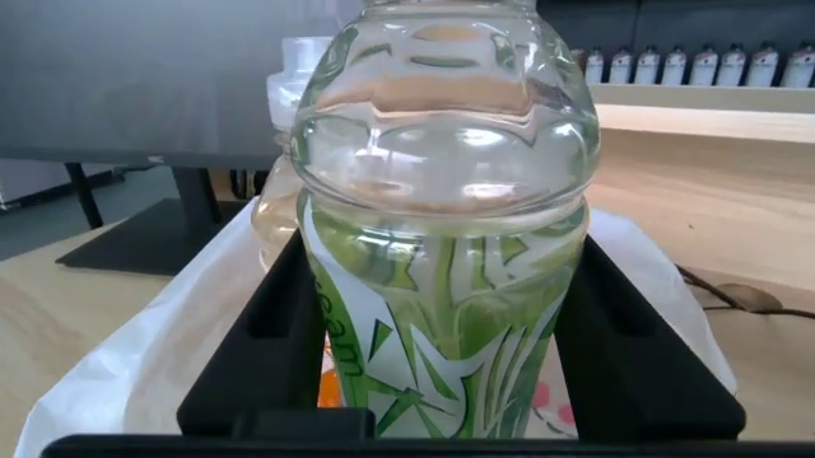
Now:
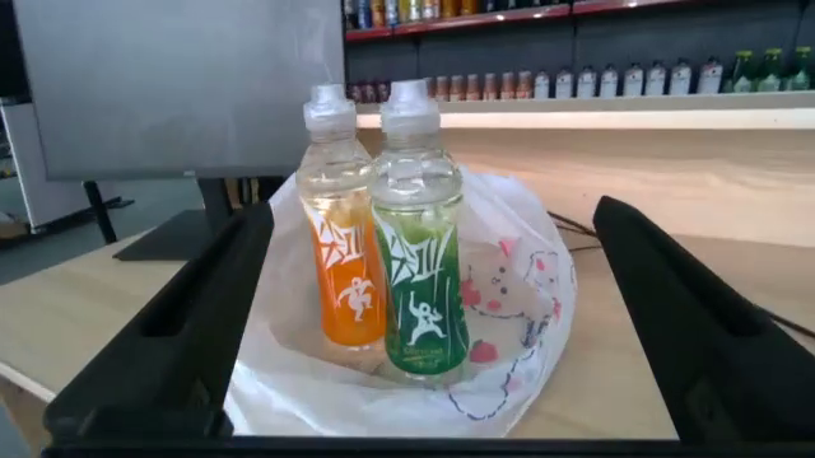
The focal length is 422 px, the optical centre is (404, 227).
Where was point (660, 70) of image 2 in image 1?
[739, 55]
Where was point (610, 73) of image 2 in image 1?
[677, 56]
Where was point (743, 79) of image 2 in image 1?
out of view
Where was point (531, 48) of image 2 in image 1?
[585, 24]
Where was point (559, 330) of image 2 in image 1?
out of view
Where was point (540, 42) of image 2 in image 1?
[596, 17]
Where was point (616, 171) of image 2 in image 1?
[751, 196]
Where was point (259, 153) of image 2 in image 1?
[244, 139]
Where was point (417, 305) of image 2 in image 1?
out of view
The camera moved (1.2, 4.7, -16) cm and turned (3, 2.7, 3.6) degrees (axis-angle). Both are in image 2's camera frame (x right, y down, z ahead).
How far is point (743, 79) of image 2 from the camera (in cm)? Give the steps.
In image 1: out of view, so can't triangulate
Depth by eye ≈ 148.7 cm
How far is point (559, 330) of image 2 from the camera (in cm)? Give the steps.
In image 1: out of view, so can't triangulate
Depth by eye ≈ 32.1 cm
